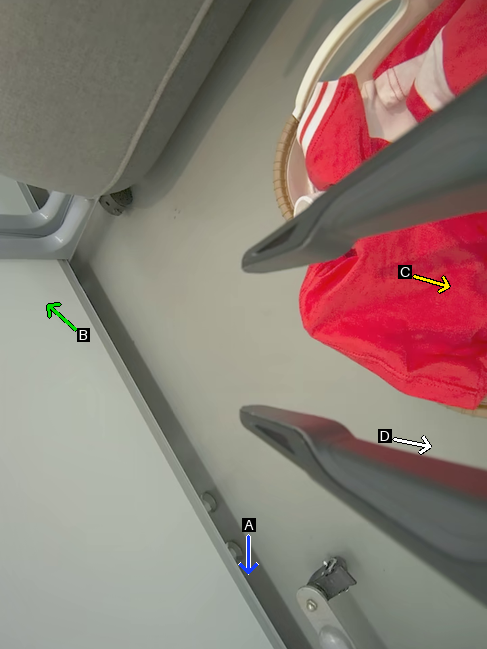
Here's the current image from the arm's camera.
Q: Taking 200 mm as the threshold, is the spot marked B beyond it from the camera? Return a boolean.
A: true
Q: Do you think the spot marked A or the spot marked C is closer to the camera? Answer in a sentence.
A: Between the spot marked A and the spot marked C, the one more in the foreground is the spot marked C.
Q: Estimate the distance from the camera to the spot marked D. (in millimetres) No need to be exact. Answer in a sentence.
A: Measured from the camera, the spot marked D is 385 mm away.
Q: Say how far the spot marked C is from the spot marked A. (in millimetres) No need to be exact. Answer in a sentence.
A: The direct distance between the spot marked C and the spot marked A works out to 643 mm.
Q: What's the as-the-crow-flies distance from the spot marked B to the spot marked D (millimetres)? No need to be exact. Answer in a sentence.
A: The spot marked D lies at a distance from the spot marked B of about 647 mm.
